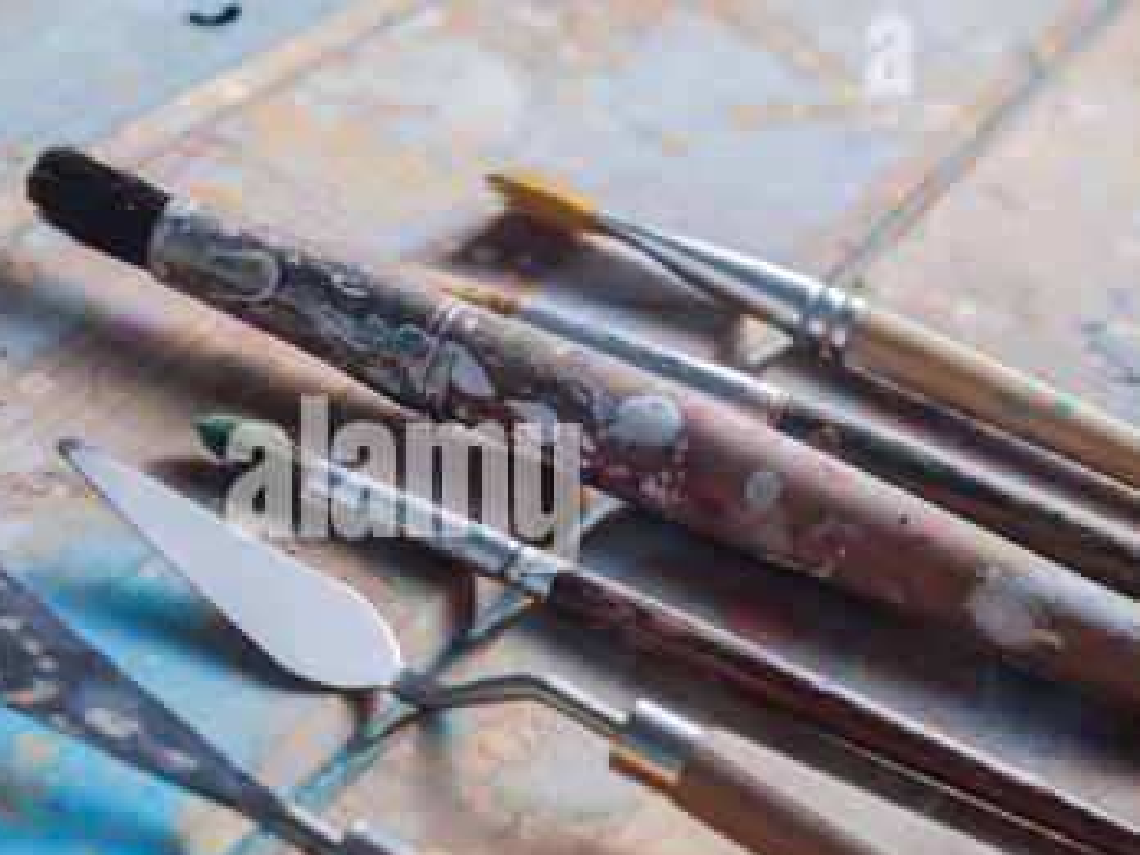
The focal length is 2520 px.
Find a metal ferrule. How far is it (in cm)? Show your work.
Location: (751, 286)
Endpoints: (601, 221), (853, 329)
Apparent span = √((853 - 601)² + (329 - 221)²) = 274 px
Actual span ≈ 4.5 cm
Distance = focal length · actual span / apparent span = 2520 · 4.5 / 274 = 41.4 cm
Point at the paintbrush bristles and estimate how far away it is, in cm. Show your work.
Location: (96, 204)
Endpoints: (31, 168), (149, 234)
Apparent span = √((149 - 31)² + (234 - 168)²) = 135 px
Actual span ≈ 2.1 cm
Distance = focal length · actual span / apparent span = 2520 · 2.1 / 135 = 39.2 cm
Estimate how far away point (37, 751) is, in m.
0.332
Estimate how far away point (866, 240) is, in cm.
44.5
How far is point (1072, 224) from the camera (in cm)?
45.6
